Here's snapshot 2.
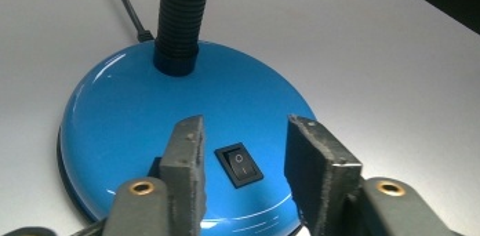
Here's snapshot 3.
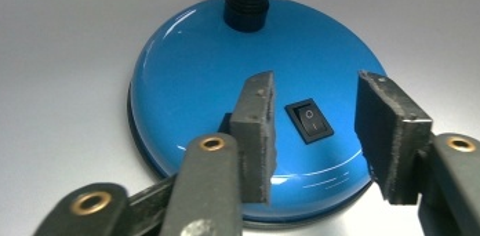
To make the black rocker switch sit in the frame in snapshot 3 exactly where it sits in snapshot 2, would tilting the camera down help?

no

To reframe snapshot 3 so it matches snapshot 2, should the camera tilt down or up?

up

